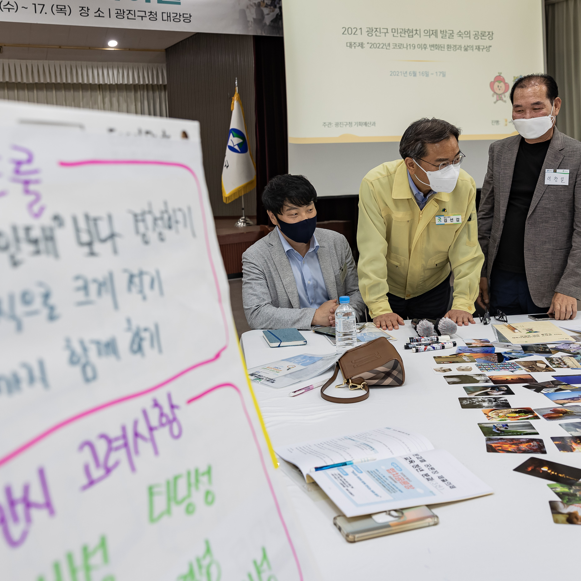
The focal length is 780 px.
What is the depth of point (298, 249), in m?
2.919
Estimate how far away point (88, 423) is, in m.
0.945
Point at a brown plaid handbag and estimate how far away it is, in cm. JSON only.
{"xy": [367, 369], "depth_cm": 202.5}
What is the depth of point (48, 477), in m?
0.909
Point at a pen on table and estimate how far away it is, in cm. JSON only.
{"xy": [343, 463], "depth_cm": 156.7}
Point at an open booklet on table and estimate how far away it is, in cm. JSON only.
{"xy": [383, 471], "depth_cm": 153.7}
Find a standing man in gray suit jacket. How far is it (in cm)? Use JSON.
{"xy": [539, 211], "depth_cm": 291.9}
